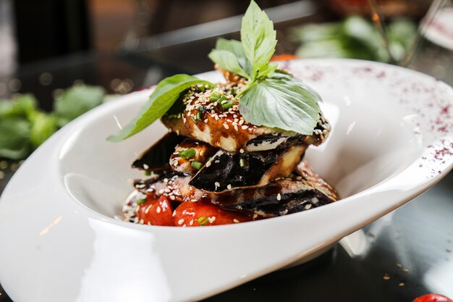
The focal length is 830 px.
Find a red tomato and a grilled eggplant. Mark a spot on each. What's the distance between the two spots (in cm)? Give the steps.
Red tomato: at (205, 215), depth: about 41.4 cm
Grilled eggplant: at (244, 197), depth: about 40.9 cm
Gap in the image plane: about 2.2 cm
Depth gap = 41.4 - 40.9 = 0.5 cm
Total distance = sqrt(gap in the image plane^2 + depth gap^2) = sqrt(2.2^2 + 0.5^2) = 2.3 cm
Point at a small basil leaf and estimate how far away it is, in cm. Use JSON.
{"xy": [158, 103], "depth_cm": 42.0}
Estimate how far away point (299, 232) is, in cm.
35.7
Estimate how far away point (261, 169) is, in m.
0.402
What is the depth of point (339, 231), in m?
0.356
